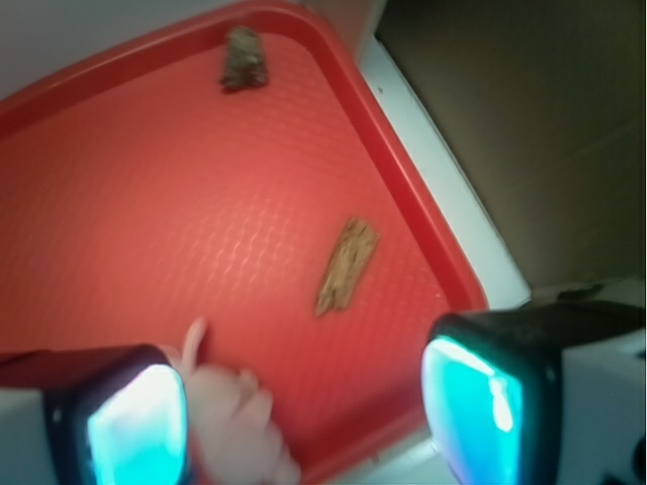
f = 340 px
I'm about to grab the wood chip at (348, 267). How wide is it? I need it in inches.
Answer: around 0.9 inches
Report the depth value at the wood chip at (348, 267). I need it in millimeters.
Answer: around 222 millimeters
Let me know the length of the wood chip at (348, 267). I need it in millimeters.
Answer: around 68 millimeters
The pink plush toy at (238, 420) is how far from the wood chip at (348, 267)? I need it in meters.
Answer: around 0.113 meters
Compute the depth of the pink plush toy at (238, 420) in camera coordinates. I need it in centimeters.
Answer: around 17.9 centimeters
